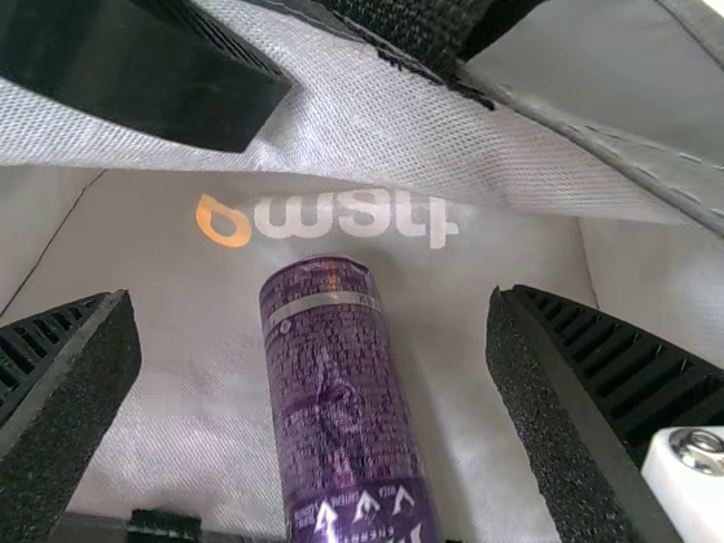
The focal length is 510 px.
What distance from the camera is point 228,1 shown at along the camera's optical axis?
0.11 m

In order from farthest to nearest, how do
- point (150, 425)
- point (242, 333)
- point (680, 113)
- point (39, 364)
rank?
1. point (242, 333)
2. point (150, 425)
3. point (680, 113)
4. point (39, 364)

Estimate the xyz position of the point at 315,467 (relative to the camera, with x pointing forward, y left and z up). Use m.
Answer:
(0.183, 0.017, -0.070)

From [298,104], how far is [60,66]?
55 millimetres

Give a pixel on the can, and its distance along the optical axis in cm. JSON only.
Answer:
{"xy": [343, 414], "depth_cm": 19.1}

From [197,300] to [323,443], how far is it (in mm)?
108

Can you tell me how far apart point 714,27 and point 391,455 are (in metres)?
0.17

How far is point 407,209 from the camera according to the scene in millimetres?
283

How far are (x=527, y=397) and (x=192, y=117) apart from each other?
8.8 centimetres

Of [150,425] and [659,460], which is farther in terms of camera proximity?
[150,425]

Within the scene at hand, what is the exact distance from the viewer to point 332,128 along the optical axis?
0.13 metres

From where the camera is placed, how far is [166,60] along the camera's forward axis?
9.6 cm

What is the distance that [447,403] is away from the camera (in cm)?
22.7

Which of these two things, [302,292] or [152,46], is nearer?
[152,46]

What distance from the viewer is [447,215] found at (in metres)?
0.28

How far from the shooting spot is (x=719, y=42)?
13.7cm

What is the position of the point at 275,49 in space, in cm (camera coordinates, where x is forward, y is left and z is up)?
(11.8, 2.0, 5.2)

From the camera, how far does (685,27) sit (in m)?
0.15
